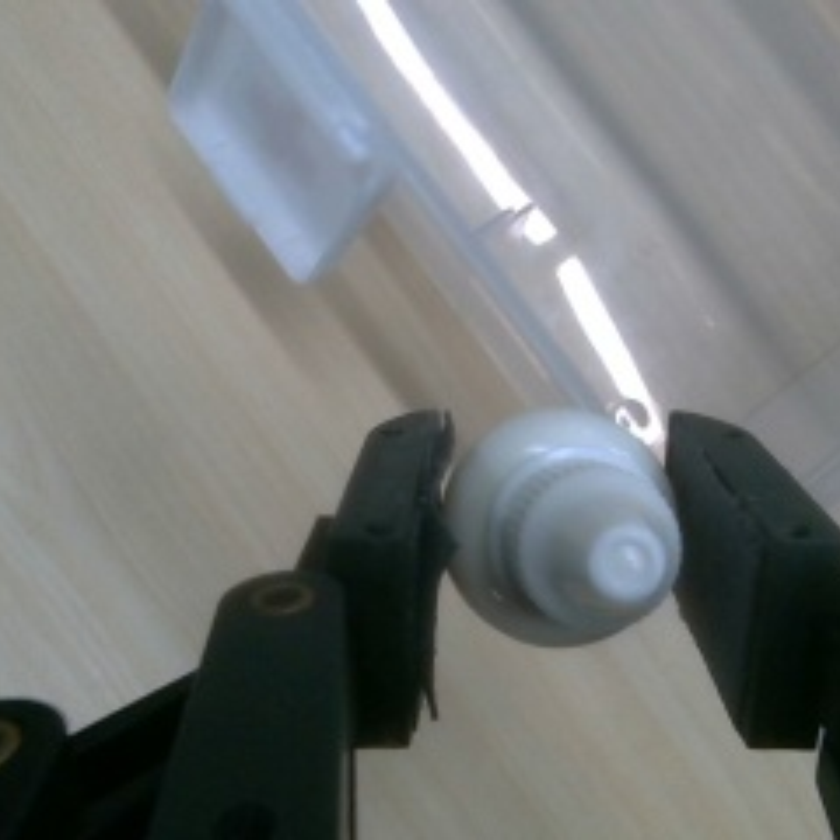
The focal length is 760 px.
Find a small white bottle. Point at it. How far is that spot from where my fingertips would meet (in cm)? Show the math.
Where the fingertips would meet: pixel (542, 463), depth ≈ 11.2 cm
Small white bottle: pixel (561, 523), depth ≈ 7.8 cm
Forward = object depth − fingertip depth = 7.8 − 11.2 = -3.4 cm
Right of the fingertips ≈ -0.1 cm
Down from the fingertips ≈ 0.4 cm
Straight-line distance = √(forward² + right² + down²) = √((-3.4)² + (-0.1)² + 0.4²) = 3.4 cm
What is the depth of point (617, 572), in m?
0.07
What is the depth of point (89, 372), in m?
0.26
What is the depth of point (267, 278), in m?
0.27
